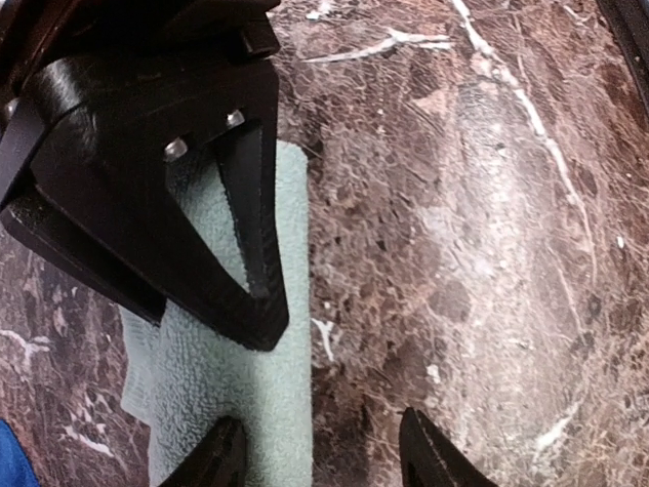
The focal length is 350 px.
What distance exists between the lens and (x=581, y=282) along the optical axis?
122 millimetres

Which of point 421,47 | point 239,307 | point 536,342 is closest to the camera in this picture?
point 239,307

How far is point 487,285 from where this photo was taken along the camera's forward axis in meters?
0.128

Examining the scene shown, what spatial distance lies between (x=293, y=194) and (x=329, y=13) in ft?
0.358

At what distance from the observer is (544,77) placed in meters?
0.135

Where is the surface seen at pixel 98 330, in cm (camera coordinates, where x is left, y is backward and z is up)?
(11.5, -15.1, -4.5)

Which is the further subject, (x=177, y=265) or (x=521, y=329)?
(x=521, y=329)

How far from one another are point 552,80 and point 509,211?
7.5 cm

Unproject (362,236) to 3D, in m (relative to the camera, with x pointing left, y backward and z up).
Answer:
(-0.015, -0.138, 0.003)

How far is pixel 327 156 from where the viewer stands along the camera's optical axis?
0.474 ft

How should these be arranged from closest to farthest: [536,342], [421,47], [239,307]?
[239,307] < [536,342] < [421,47]

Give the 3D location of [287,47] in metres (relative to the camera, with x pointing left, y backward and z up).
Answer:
(0.018, -0.155, 0.097)

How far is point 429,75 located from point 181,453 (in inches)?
6.79

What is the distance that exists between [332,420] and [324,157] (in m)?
0.109

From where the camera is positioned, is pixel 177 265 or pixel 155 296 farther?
pixel 155 296

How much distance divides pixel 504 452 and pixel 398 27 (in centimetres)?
20.1

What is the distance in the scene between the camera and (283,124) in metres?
0.149

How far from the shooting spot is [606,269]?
12.0cm

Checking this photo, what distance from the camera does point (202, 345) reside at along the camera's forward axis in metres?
0.087

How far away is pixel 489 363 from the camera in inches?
4.89

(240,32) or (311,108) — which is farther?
(311,108)

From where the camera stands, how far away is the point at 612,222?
0.400 feet

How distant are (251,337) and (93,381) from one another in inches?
4.99
